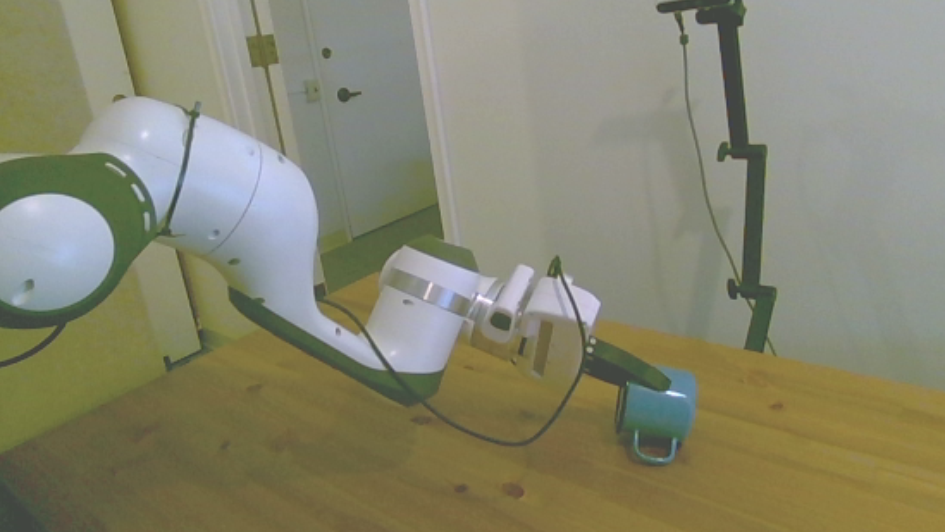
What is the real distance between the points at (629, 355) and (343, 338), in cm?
32.2
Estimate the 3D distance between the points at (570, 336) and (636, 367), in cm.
8.7
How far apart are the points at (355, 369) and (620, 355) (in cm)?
29.6
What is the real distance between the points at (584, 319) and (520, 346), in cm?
10.8
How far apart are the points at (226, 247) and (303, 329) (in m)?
0.112
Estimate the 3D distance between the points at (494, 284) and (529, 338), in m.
0.073
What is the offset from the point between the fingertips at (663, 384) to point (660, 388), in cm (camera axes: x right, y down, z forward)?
-0.7, 0.0, -1.3
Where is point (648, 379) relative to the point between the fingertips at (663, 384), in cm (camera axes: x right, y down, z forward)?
-2.0, -0.9, -1.1
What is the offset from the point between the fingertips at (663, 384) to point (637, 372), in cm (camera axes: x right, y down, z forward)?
-3.1, -1.6, -0.9
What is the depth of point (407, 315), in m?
0.691
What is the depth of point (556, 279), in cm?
73.0
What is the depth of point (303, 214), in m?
0.581
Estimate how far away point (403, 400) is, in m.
0.687
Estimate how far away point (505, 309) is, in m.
0.723
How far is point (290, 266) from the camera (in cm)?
58.2
